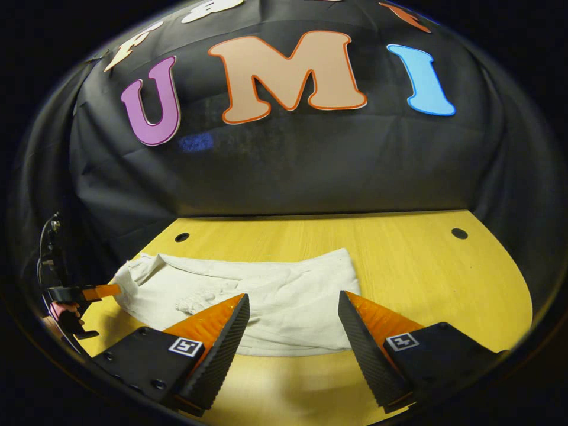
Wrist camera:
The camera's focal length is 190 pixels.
What distance is the trousers located at (219, 278) from the camera at?
37.8 cm
I want to know how far the spot at (259, 350) is from the camera.
21.6 cm
Determine whether the spot at (330, 123) is located at a distance greater than 58 cm from the camera.
no
